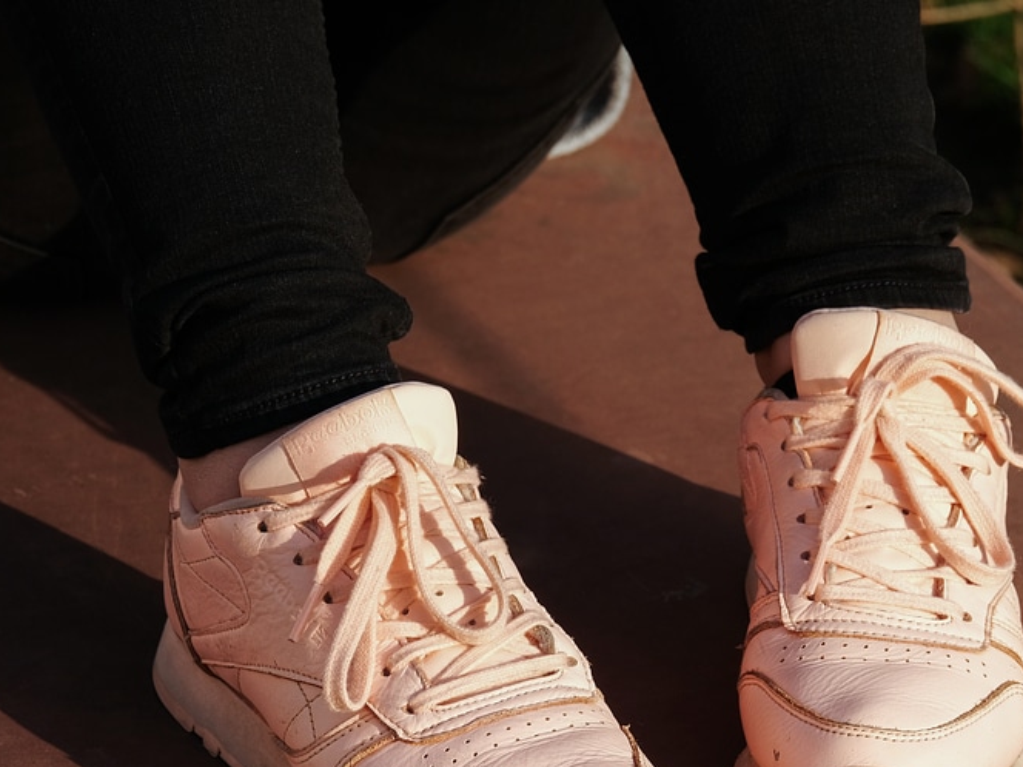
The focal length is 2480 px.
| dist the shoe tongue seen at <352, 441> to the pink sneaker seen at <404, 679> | 3 inches |
